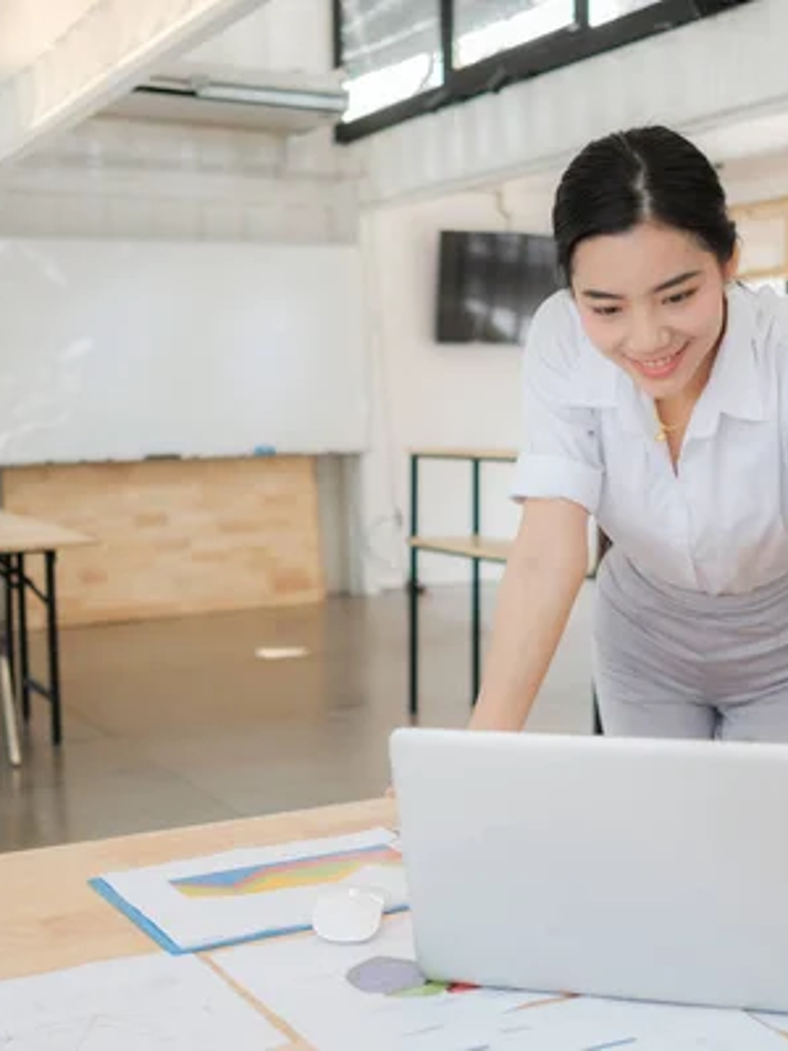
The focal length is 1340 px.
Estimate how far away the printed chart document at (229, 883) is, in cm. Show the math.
Edges: (95, 892), (397, 837)
Actual size ≈ 29.1 cm
Size in the image = √((397 − 95)² + (892 − 837)²) = 307 px
Depth = focal length × actual size / size in the image = 1340 × 29.1 / 307 = 127.0 cm
